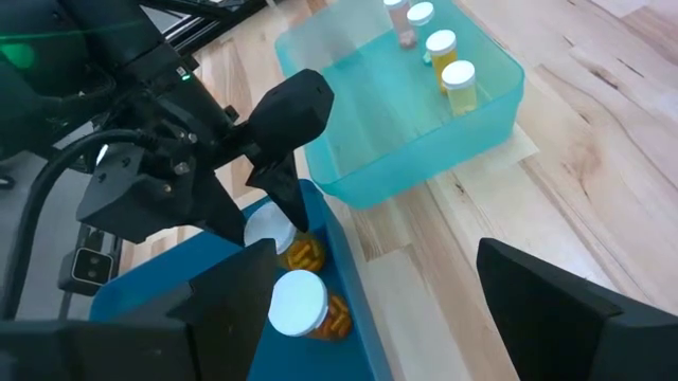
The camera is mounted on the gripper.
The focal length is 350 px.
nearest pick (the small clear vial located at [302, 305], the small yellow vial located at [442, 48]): The small clear vial
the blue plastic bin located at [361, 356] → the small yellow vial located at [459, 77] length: 241 mm
